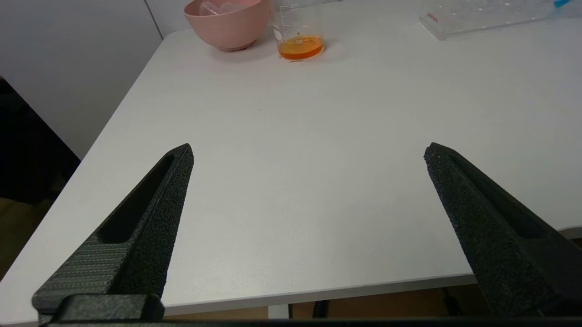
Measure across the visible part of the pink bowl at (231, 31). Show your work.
Real span ≈ 12.3 cm
Edges: (191, 25), (266, 25)
Span in pixels = 266 - 191 = 75 px
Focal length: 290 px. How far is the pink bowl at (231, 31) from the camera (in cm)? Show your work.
Depth = focal length * real span / span in pixels = 290 * 12.3 / 75 = 47.6 cm
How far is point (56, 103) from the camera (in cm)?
77.3
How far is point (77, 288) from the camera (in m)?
0.06
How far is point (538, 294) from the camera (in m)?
0.06
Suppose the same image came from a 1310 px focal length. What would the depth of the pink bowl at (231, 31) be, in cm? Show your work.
Depth = focal length * real span / span in pixels = 1310 * 12.3 / 75 = 214.8 cm
